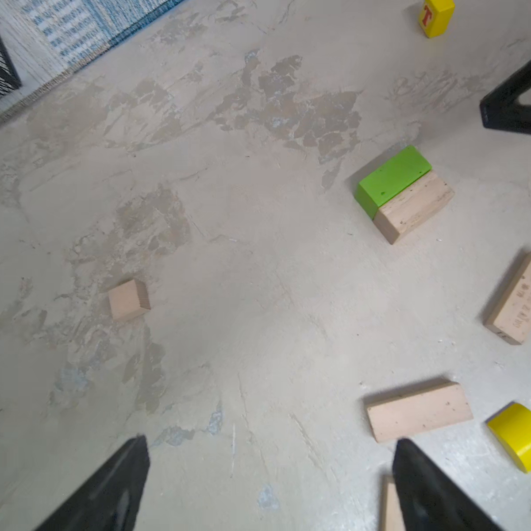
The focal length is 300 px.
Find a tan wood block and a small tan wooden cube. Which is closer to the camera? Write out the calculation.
Tan wood block: at (433, 408), depth: about 23.0 cm
Small tan wooden cube: at (129, 295), depth: about 28.9 cm
Comparison: 23.0 < 28.9
Closer: tan wood block
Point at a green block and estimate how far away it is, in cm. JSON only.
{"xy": [406, 167], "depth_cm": 27.1}
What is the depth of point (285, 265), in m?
0.294
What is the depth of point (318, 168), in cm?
31.7
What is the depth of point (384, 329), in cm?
26.4
